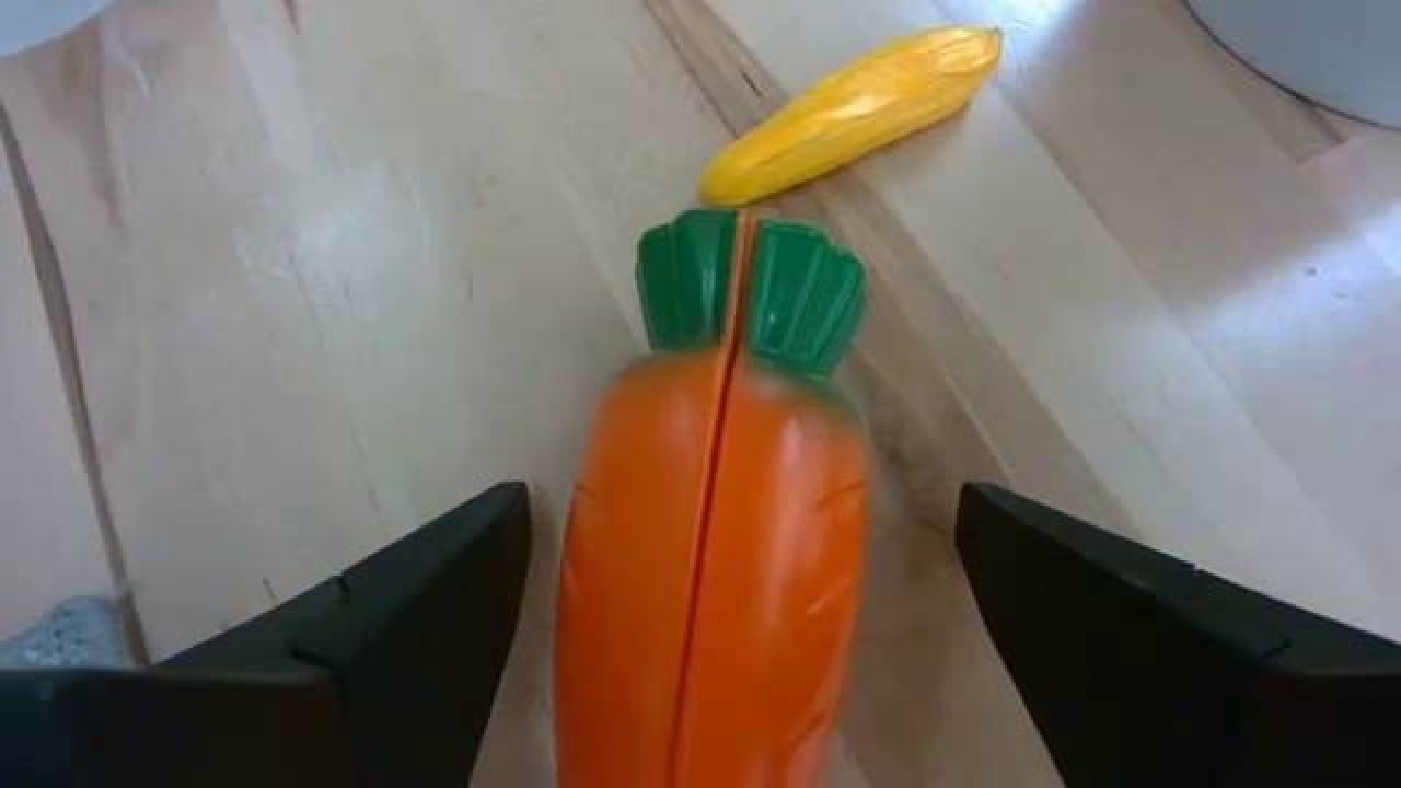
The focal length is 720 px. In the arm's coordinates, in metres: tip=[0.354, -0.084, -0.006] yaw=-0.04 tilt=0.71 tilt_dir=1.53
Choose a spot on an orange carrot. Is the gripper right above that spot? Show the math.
Orange carrot: at (712, 581)
Going straight down, the gripper lands at: (766, 511)
Error right in the image ~ -0.008 m
Error up in the image ~ -0.013 m
Image right, in the arm's axes = (cos(yaw), sin(yaw)) = (cos(-0.04), sin(-0.04)) = (0.999, -0.040)
Image up, in the arm's axes = (-sin(yaw), cos(yaw)) = (0.040, 0.999)
Move = error right * image right + error up * image up = -0.008 * (0.999, -0.040) + (-0.013) * (0.040, 0.999) = (-0.009, -0.013) m
Target = tip + move = (0.354, -0.084) + (-0.009, -0.013) = (0.345, -0.097) m
Distance to move = sqrt((-0.009)**2 + (-0.013)**2) = 0.016 m
Lined up (within 0.02 m)? 0.016 < 0.02, so yes
